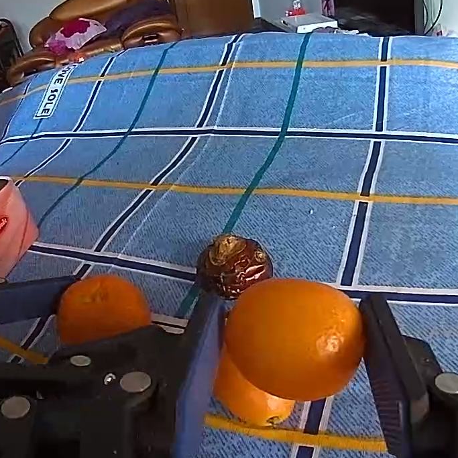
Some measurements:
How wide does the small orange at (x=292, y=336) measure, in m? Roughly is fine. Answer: 0.04 meters
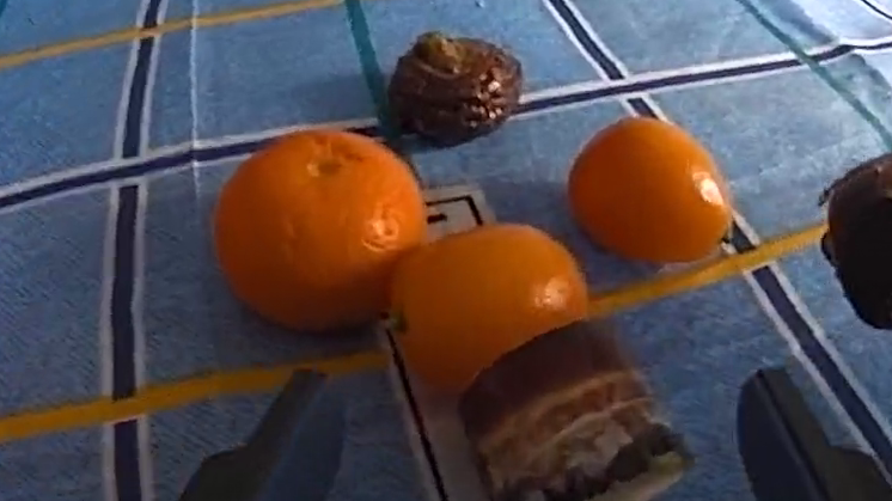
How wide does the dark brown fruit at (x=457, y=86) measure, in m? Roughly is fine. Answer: 0.04 meters
